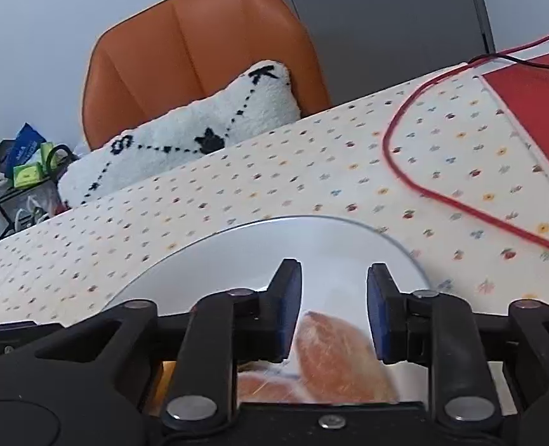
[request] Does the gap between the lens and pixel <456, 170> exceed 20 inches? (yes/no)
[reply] No
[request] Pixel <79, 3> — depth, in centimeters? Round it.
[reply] Around 166 centimeters
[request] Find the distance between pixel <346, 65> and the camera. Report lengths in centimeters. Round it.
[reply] Around 178 centimeters
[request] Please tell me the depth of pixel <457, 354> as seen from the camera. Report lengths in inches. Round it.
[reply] Around 3 inches
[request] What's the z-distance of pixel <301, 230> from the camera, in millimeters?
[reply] Around 267 millimeters
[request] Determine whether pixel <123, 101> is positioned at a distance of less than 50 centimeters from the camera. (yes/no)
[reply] No
